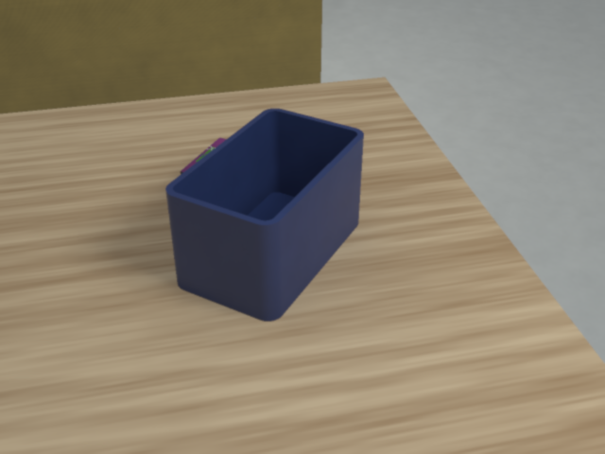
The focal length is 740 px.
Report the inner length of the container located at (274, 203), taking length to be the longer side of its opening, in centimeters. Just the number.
11.0
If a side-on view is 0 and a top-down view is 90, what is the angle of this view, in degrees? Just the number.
36
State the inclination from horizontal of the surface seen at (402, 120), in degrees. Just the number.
0
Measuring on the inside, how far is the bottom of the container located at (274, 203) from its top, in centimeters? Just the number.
6.3
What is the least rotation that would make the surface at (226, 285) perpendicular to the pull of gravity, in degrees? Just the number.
90
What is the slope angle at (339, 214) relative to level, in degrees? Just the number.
90
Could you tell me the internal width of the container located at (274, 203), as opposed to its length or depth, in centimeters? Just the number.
6.4
